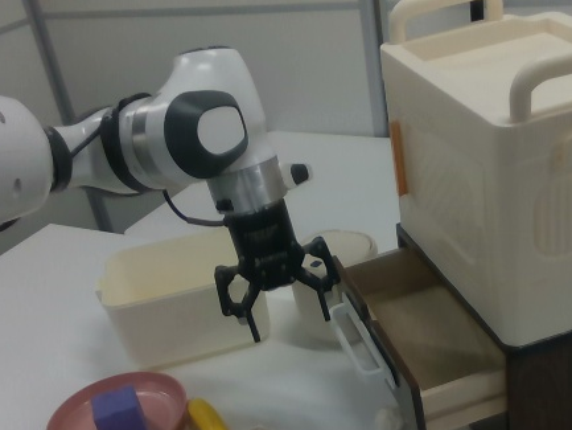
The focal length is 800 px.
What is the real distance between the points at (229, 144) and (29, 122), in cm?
23.6
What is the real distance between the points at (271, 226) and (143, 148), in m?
0.180
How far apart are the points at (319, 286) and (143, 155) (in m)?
0.273
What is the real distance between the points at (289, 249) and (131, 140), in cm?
23.3
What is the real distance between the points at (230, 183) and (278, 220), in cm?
7.2
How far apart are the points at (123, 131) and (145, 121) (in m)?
0.032
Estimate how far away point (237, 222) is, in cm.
93.2
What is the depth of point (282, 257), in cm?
97.3
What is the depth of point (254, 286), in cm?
97.3
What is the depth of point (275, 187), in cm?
92.6
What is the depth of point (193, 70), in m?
0.848
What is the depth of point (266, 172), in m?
0.914
